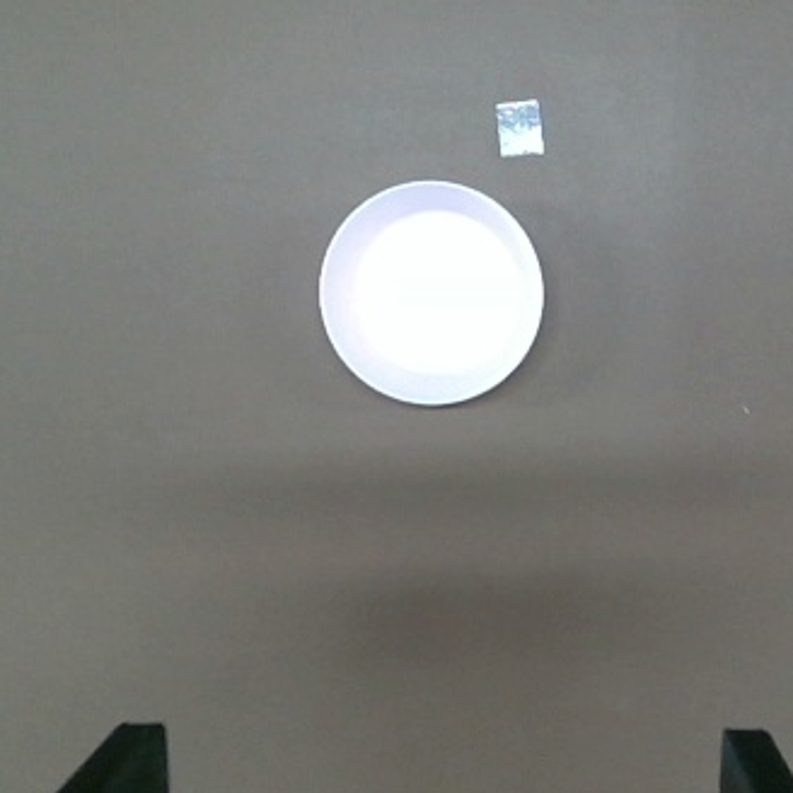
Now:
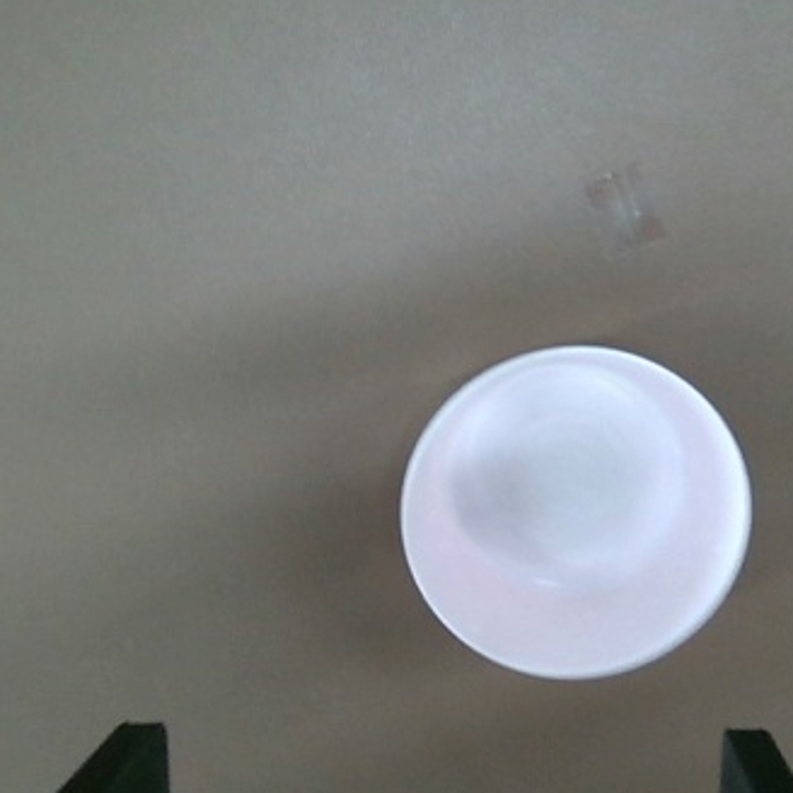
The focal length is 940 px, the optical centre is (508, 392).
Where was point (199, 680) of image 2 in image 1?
[162, 360]
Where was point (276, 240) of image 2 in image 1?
[298, 84]
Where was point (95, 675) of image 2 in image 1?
[96, 337]
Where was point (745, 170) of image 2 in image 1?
[601, 123]
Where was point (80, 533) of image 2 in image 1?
[118, 237]
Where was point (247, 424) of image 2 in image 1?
[246, 196]
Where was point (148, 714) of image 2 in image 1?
[122, 374]
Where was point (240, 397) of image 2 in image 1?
[246, 177]
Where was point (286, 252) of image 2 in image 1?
[302, 94]
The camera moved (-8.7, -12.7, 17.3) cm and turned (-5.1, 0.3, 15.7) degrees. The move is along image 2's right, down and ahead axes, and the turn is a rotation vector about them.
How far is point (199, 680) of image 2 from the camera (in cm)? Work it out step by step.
In image 1: (162, 360)
Lens distortion: small
Without the rotation = (162, 360) rotated by (5.1, -0.3, -15.7) degrees = (148, 373)
Parallax in y = 373 − 680 = -307 px
Pixels from centre = 373 − 392 = -19 px
Depth = (focal length × move down − pixels from centre × move ahead) ÷ parallax = (940 × (-12.7) − (-19) × 17.3) ÷ (-307) = (-11938 − (-328.7)) ÷ (-307) = -11609.3 ÷ (-307) = 37.8 cm
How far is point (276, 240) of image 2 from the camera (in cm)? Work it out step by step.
In image 1: (298, 84)
Lens distortion: small
Without the rotation = (298, 84) rotated by (5.1, -0.3, -15.7) degrees = (197, 61)
Parallax in y = 61 − 240 = -179 px
Pixels from centre = 61 − 392 = -331 px
Depth = (focal length × move down − pixels from centre × move ahead) ÷ parallax = (940 × (-12.7) − (-331) × 17.3) ÷ (-179) = (-11938 − (-5726.3)) ÷ (-179) = -6211.7 ÷ (-179) = 34.7 cm
